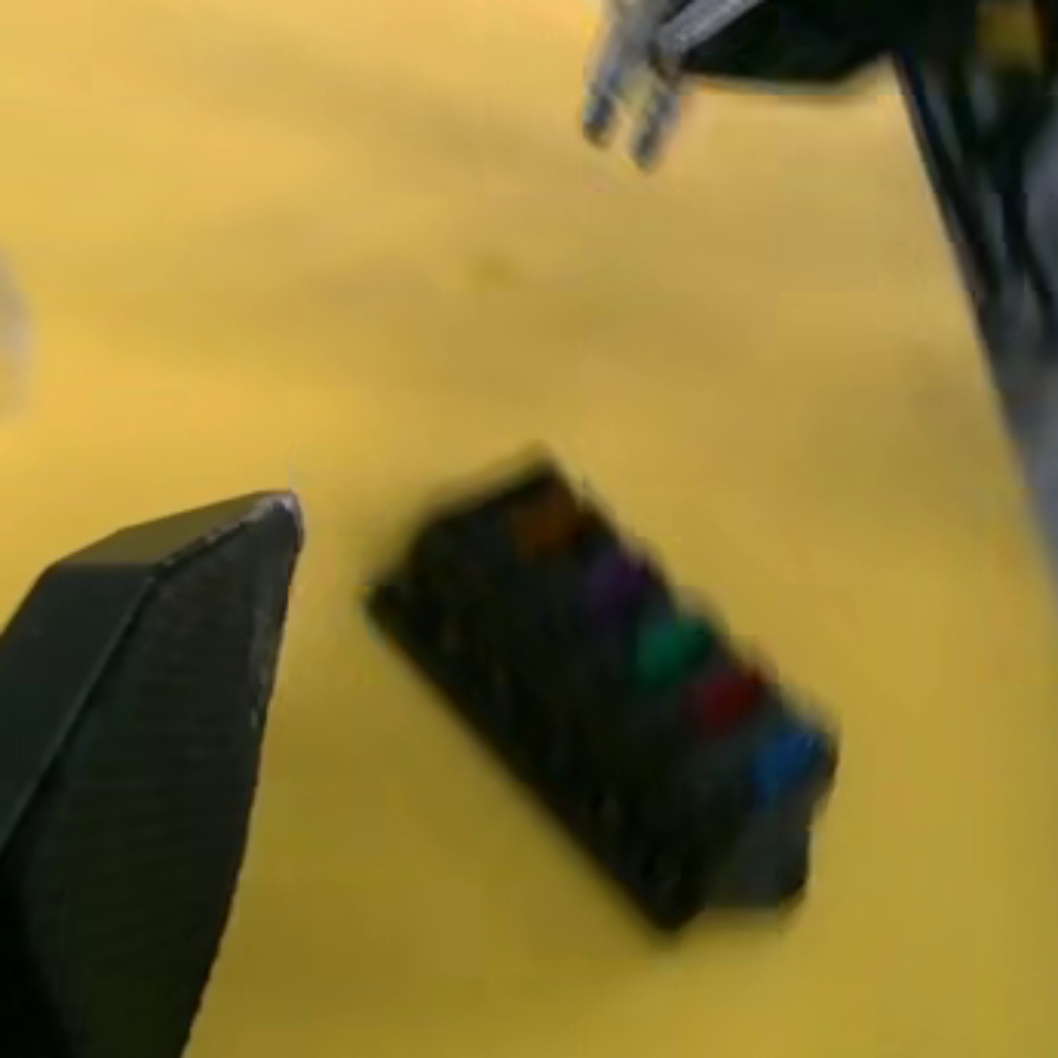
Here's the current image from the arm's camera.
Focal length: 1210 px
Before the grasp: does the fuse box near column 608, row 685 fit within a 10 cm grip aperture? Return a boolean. True
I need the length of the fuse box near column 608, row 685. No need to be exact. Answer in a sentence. Based on the photo, the length of the fuse box near column 608, row 685 is estimated at 11 cm.
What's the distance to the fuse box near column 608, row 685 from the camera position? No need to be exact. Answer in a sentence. The distance from the camera to the fuse box near column 608, row 685 is 23 cm.
